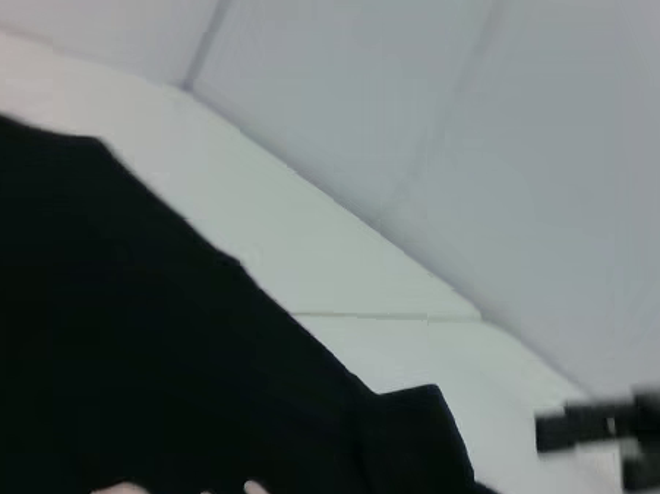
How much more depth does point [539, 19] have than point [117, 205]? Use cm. 27.2 cm more distance.
